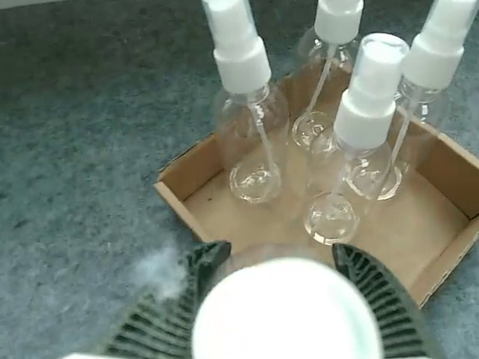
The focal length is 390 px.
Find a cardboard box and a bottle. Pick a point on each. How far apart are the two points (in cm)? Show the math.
Cardboard box: at (422, 231), depth ≈ 25.8 cm
Bottle: at (252, 114), depth ≈ 19.2 cm
Difference across the image ≈ 12.7 cm
Depth difference = 25.8 - 19.2 = 6.6 cm
Total distance = sqrt(difference across the image^2 + depth difference^2) = sqrt(12.7^2 + 6.6^2) = 14.3 cm
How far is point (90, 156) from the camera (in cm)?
28.1
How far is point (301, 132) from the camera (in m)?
0.290
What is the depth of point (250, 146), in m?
0.211
